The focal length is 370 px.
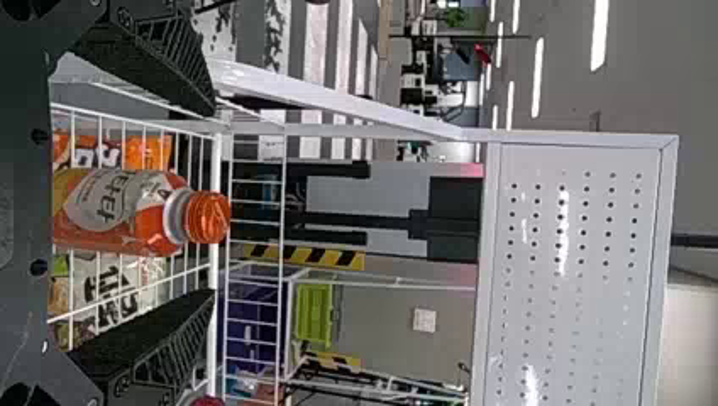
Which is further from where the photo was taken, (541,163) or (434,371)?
(434,371)

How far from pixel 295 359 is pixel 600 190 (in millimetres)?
1855

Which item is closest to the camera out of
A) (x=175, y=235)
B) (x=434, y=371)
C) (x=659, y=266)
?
(x=175, y=235)

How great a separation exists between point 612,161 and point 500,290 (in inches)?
7.38

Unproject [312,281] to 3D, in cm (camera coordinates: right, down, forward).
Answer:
(-23.5, 40.4, 184.7)

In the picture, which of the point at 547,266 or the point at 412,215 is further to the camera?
the point at 412,215

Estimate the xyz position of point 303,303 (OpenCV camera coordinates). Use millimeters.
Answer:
(-285, 529, 1895)

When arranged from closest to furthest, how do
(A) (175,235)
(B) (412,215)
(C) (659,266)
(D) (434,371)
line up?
(A) (175,235) → (C) (659,266) → (B) (412,215) → (D) (434,371)

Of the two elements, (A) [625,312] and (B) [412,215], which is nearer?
(A) [625,312]

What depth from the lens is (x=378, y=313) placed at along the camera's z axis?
213.1cm

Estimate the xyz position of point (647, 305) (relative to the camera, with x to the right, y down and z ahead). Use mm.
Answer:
(317, 114, 399)

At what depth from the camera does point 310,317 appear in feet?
6.189

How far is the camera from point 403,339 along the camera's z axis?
209.7 centimetres

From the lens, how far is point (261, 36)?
2365 mm

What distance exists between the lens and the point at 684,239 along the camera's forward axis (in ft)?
3.819

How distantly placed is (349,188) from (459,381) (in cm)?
123.5

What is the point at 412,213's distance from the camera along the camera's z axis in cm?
135.8

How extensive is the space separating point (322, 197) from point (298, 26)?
5.341 ft

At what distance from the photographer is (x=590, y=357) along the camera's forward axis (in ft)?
1.349

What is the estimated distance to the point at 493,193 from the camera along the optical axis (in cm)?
42.0

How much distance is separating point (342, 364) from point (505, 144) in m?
1.968

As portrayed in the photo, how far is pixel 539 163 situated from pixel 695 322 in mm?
2135

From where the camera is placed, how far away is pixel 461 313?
2019 mm
